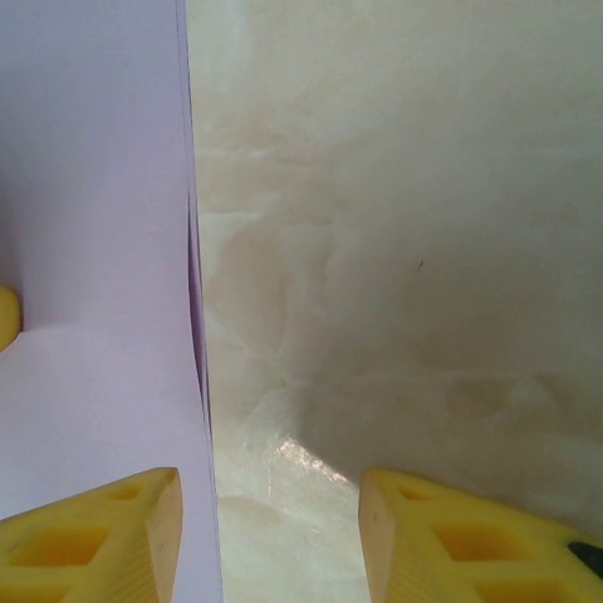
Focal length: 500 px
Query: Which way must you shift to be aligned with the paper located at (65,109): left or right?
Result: left
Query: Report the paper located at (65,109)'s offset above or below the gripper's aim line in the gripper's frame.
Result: 6.2 cm up
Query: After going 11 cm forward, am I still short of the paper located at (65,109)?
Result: no
